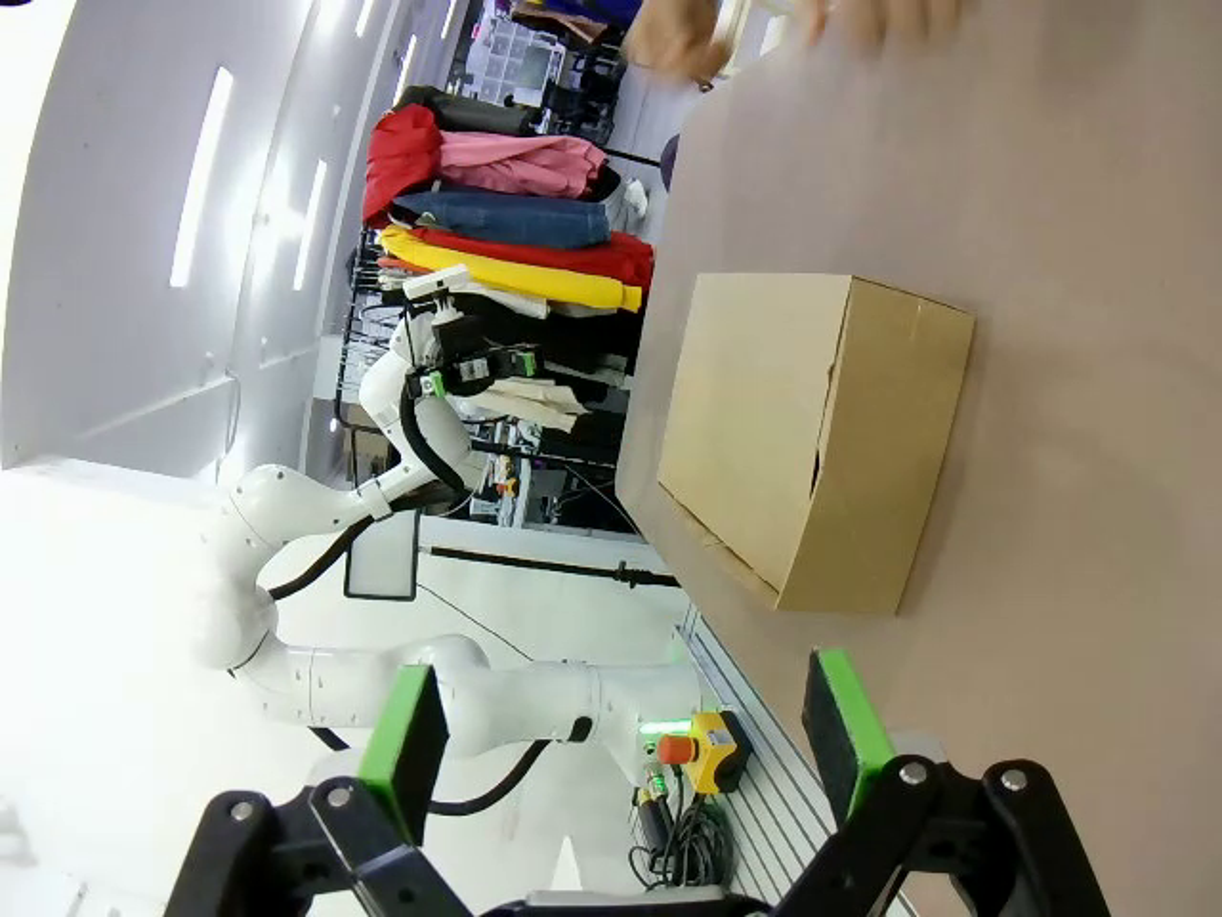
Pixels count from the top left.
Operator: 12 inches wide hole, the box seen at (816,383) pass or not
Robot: Yes
